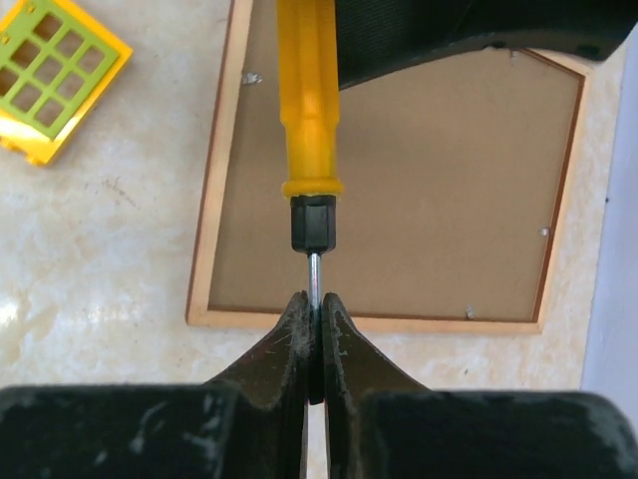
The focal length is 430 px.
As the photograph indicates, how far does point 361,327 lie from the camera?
0.427 meters

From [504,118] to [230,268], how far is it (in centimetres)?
34.2

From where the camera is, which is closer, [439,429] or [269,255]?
[439,429]

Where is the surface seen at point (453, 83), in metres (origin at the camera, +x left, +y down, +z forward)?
(-0.138, -0.160, 0.439)

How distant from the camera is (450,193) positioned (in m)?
0.456

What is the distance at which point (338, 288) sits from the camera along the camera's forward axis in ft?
1.362

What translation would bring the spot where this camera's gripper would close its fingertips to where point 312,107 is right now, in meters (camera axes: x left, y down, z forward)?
(0.002, -0.059, -0.027)

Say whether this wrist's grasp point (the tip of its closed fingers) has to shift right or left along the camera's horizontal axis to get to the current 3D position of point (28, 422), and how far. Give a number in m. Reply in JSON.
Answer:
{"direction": "left", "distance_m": 0.021}

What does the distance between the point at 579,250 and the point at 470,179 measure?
0.777ft

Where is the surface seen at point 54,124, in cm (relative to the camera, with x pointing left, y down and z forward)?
(17.0, -7.4, 28.0)

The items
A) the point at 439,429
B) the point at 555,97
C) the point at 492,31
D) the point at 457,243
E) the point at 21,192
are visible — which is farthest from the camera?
the point at 555,97

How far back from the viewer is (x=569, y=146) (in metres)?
0.521

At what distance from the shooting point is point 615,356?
59.3 cm

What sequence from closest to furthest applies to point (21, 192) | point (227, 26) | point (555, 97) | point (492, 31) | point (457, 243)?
point (492, 31)
point (21, 192)
point (227, 26)
point (457, 243)
point (555, 97)

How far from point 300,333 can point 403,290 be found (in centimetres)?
35.7

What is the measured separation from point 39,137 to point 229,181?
0.133m

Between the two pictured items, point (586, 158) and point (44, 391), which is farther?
point (586, 158)

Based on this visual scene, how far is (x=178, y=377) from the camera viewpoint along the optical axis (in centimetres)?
37.0

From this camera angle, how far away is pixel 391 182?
42.3cm

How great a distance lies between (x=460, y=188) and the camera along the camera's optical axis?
18.12 inches

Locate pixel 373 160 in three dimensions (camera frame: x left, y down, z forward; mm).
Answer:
(-52, -76, 412)

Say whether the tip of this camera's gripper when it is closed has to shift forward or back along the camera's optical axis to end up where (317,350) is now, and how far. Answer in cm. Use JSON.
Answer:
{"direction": "back", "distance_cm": 4.2}

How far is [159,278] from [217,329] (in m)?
0.067

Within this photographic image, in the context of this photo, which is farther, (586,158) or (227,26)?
(586,158)

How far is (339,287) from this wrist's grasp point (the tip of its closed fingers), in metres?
0.268

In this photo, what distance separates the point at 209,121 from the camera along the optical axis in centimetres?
35.3

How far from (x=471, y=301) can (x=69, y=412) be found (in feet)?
1.646
